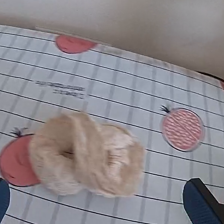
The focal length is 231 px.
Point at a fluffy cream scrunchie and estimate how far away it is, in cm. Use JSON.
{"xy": [87, 160], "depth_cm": 21.8}
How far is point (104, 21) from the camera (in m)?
0.395
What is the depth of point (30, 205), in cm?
21.0
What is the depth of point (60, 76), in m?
0.308
